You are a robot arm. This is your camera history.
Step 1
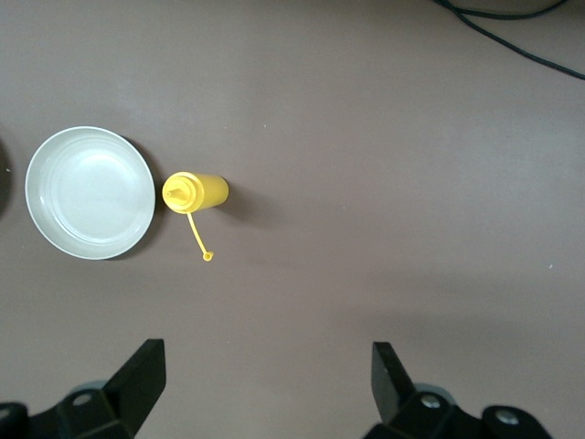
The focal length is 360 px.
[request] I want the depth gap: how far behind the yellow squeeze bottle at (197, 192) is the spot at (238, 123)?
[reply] approximately 110 mm
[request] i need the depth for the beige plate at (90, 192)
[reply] approximately 552 mm
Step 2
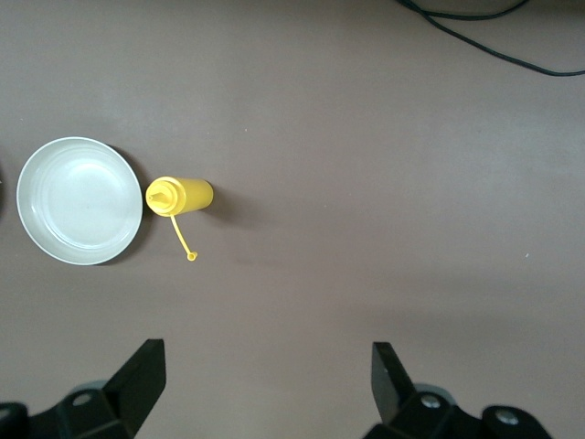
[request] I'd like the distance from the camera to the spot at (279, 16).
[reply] approximately 525 mm
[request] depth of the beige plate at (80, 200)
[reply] approximately 571 mm
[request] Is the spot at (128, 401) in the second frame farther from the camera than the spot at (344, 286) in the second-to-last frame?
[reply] nope
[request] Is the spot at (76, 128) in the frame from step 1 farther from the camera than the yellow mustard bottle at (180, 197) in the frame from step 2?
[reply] yep
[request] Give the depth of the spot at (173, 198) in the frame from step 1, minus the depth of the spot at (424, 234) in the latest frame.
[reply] -139 mm
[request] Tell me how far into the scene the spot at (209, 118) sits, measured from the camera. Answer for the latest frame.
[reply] approximately 549 mm
